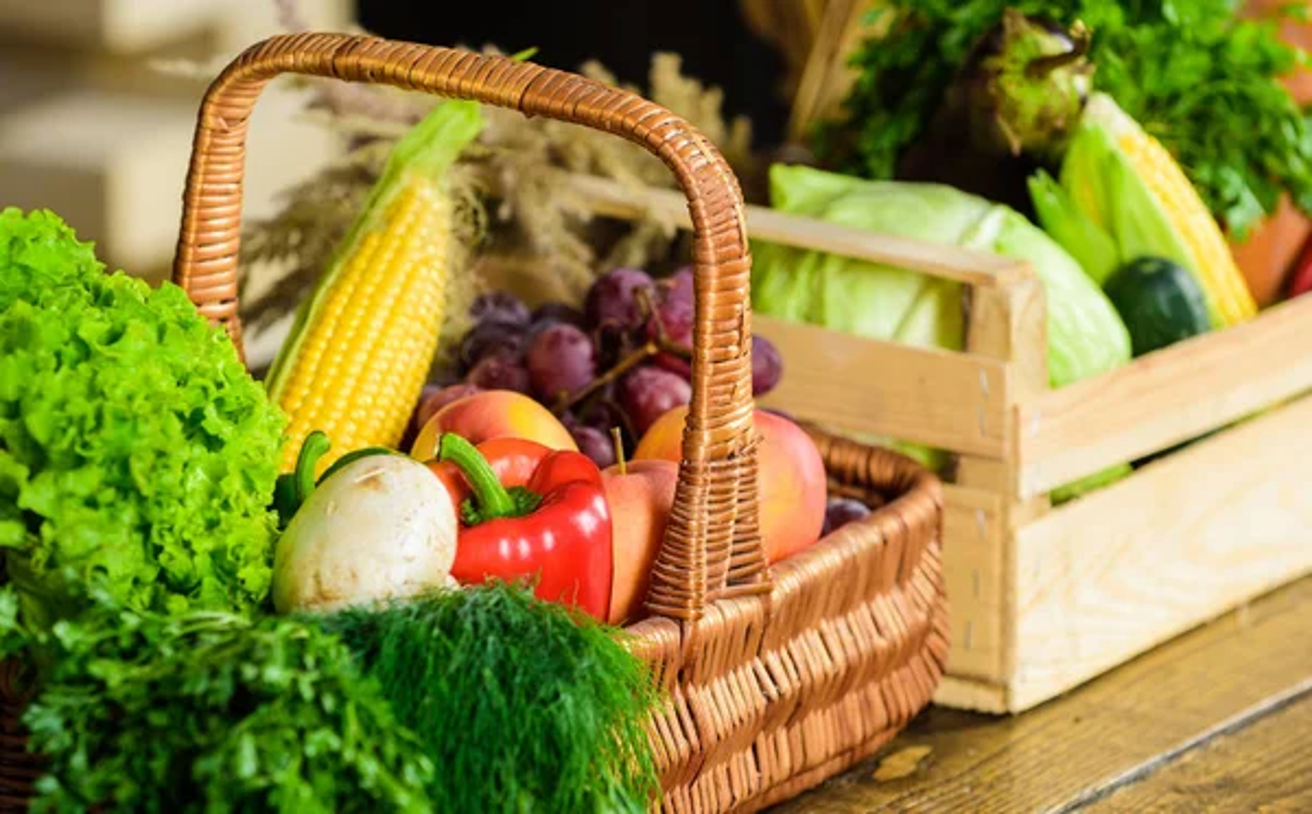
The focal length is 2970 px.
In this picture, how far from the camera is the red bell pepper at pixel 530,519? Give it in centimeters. 115.8 cm.
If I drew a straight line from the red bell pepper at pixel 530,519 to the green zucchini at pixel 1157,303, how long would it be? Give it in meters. 0.448 m.
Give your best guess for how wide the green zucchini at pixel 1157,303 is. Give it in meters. 0.054 m.
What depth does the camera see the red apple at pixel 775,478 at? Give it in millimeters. 1241 mm.
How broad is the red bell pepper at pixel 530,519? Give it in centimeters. 8.8 cm.
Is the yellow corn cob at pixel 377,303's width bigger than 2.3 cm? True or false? True.
